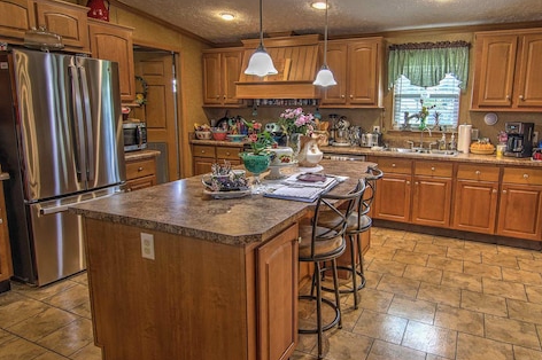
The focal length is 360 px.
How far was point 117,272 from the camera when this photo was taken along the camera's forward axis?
6.09 ft

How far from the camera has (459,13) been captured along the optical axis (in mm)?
3592

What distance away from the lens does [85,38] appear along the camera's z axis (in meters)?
3.47

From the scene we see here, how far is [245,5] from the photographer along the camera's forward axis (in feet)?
12.6

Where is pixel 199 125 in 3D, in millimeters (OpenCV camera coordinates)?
(-1072, -833, 5605)

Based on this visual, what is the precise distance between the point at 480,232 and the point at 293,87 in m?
2.81

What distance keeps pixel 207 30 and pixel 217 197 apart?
3722 millimetres

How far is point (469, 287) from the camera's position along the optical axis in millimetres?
2851

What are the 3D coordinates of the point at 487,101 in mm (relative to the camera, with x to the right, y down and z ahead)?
(2403, -872, 3798)

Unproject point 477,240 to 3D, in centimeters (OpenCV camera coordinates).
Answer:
(228, 67, 385)

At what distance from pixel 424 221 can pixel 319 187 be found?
2.32m

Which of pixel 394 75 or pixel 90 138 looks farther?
pixel 394 75

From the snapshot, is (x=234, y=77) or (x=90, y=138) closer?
(x=90, y=138)

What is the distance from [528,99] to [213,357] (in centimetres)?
390

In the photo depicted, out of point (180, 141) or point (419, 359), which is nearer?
point (419, 359)

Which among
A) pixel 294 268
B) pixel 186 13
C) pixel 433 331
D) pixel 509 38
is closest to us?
pixel 294 268

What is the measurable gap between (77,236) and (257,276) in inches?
89.0

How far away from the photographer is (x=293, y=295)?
193 cm

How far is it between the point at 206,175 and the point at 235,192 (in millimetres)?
605

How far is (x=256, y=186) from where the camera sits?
2.30 m

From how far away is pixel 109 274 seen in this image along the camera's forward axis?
1.89 metres

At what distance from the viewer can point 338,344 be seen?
2222 mm

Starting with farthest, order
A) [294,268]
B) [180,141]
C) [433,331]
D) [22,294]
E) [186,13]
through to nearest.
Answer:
[180,141] → [186,13] → [22,294] → [433,331] → [294,268]
